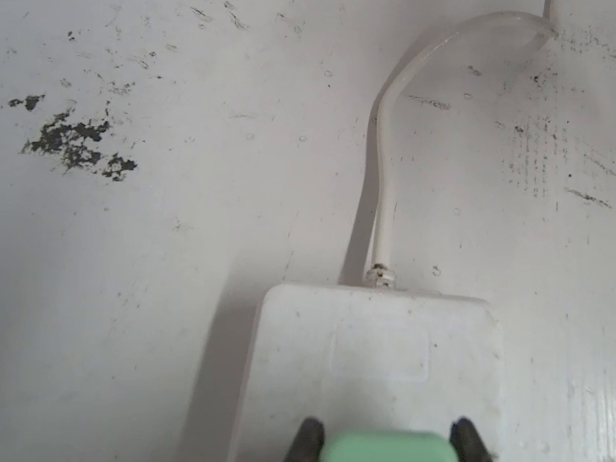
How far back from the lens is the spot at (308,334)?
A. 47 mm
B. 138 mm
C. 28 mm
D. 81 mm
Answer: B
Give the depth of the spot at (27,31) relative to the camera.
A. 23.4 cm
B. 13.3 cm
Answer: A
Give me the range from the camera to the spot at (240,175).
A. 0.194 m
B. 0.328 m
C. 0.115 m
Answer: A
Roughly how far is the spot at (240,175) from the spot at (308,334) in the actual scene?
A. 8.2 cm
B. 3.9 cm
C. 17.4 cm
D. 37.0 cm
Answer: A
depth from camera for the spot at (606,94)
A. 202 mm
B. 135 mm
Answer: A
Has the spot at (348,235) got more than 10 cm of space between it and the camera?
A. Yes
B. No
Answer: A
